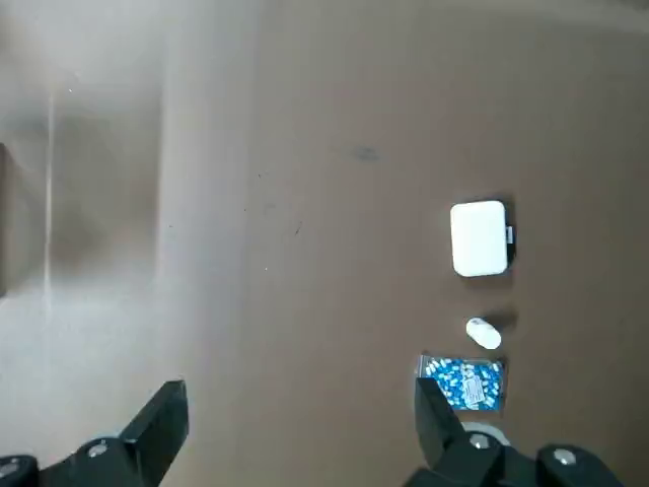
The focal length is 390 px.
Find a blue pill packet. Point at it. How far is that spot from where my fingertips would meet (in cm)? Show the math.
Where the fingertips would meet: pixel (304, 382), depth ≈ 15.6 cm
Blue pill packet: pixel (472, 383), depth ≈ 62.2 cm
Ahead = object depth - fingertip depth = 62.2 - 15.6 = 46.6 cm
Right of the fingertips ≈ 24.1 cm
Down from the fingertips ≈ 16.5 cm
Distance = √(ahead² + right² + down²) = √(46.6² + 24.1² + 16.5²) = 55.0 cm
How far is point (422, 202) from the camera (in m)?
0.60
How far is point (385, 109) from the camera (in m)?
0.58
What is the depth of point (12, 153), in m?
0.58
